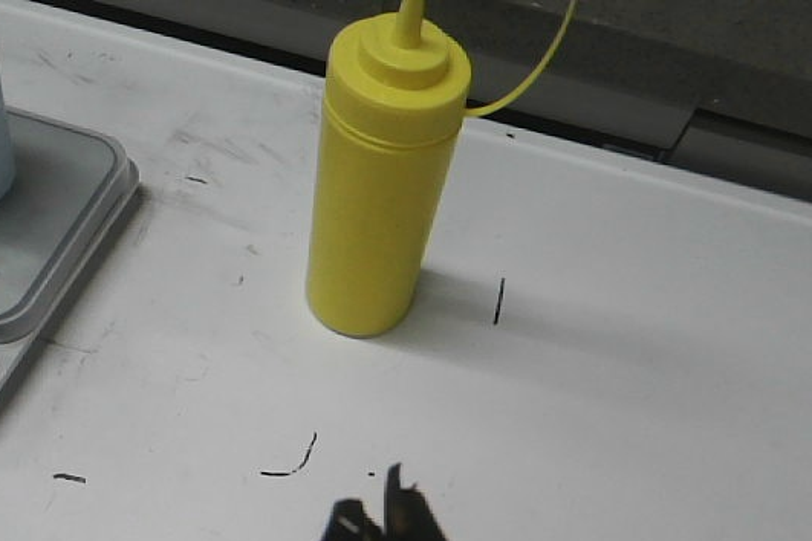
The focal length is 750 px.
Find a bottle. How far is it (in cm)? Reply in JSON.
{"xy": [396, 84], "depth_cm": 30.6}
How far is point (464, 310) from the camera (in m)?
0.462
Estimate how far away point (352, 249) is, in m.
0.377
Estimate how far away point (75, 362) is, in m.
0.405
